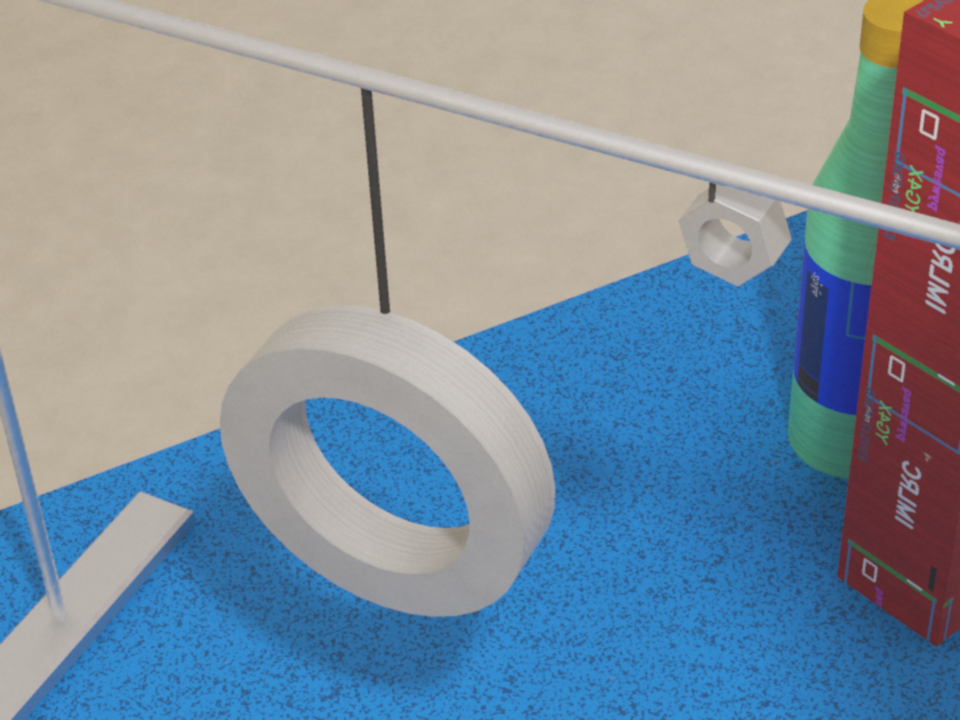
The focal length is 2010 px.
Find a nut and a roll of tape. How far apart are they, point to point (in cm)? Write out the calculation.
Nut: at (727, 248), depth: about 57.3 cm
Roll of tape: at (425, 403), depth: about 62.9 cm
Gap across the image: about 9.8 cm
Depth gap = 62.9 - 57.3 = 5.6 cm
Straight-line distance = sqrt(gap across the image^2 + depth gap^2) = sqrt(9.8^2 + 5.6^2) = 11.3 cm
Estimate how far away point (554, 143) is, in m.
2.65
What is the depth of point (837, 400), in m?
0.90
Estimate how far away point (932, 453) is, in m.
0.80
